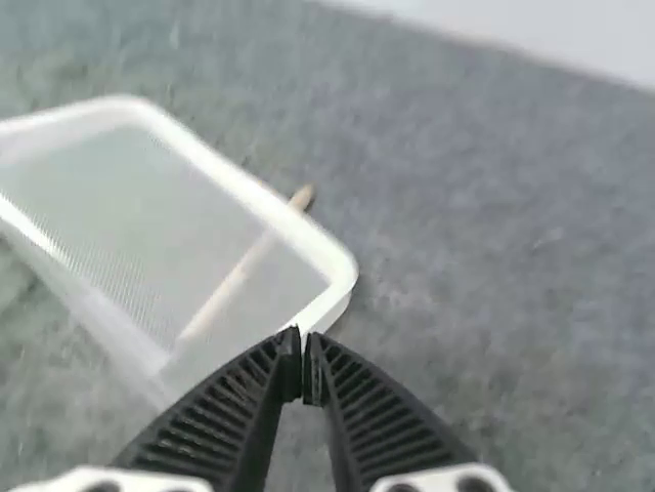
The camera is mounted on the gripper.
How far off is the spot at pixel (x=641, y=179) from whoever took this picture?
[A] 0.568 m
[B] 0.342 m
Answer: B
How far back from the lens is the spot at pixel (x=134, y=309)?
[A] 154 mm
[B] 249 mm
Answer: B
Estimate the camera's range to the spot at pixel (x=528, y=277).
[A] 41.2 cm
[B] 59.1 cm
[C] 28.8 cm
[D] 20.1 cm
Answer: C
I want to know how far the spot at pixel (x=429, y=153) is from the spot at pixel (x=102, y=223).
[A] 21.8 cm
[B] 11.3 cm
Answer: A
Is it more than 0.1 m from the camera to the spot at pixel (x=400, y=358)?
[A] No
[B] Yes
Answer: B
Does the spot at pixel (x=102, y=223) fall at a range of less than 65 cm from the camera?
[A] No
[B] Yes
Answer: B
